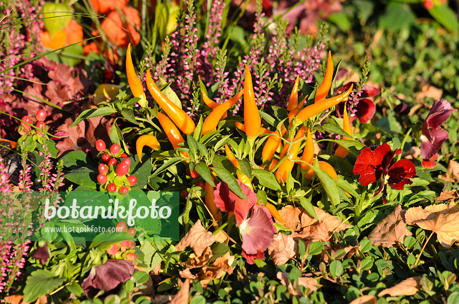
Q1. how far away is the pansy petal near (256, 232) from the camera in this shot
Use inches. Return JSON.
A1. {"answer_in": 14.2}

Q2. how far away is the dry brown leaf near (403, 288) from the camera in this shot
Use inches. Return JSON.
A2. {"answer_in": 13.3}

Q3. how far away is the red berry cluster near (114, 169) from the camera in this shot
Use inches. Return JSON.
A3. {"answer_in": 14.6}

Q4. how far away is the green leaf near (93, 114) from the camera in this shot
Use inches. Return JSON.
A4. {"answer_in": 14.5}

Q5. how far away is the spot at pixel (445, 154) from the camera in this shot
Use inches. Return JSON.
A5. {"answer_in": 19.3}

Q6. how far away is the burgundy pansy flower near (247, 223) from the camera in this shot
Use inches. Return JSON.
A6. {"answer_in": 14.4}

